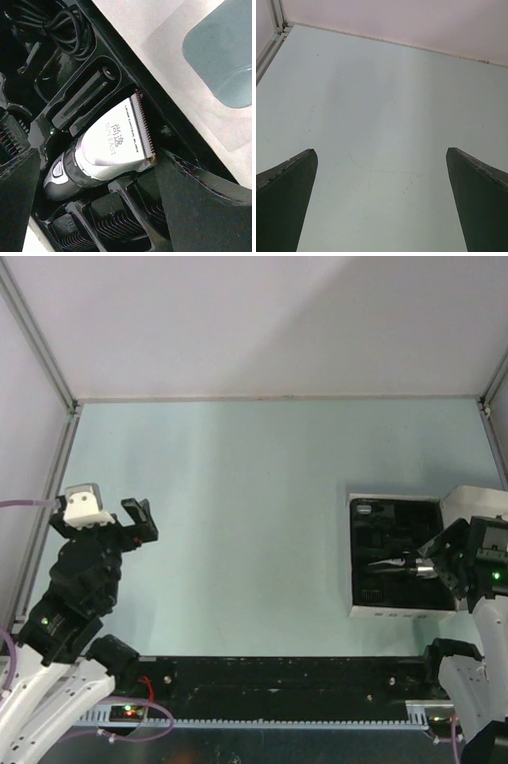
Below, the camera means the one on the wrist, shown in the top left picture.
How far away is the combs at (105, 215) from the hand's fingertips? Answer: 7 centimetres
